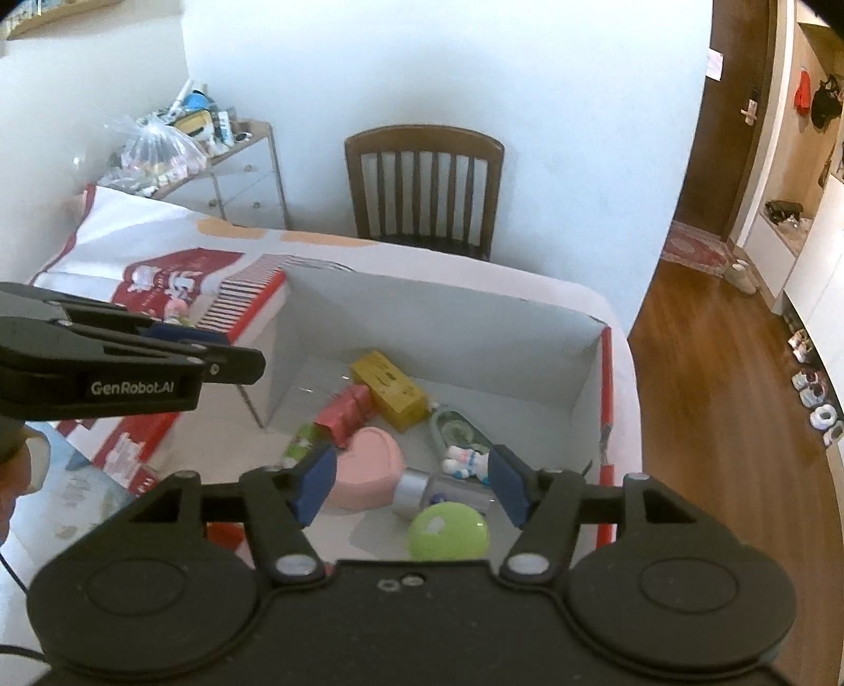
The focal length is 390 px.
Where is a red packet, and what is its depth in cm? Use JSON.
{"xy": [345, 409], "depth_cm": 32.3}
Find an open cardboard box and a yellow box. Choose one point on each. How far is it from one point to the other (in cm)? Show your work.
Open cardboard box: pixel (474, 338), depth: about 32.8 cm
Yellow box: pixel (390, 387), depth: about 33.5 cm
Gap across the image: about 8.2 cm
Depth gap = 33.5 - 32.8 = 0.7 cm
Distance = sqrt(gap across the image^2 + depth gap^2) = sqrt(8.2^2 + 0.7^2) = 8.2 cm
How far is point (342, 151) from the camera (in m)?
1.121
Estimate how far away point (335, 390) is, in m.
0.372
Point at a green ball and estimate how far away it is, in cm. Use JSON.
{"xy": [449, 530], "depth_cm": 19.8}
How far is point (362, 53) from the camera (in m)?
0.865
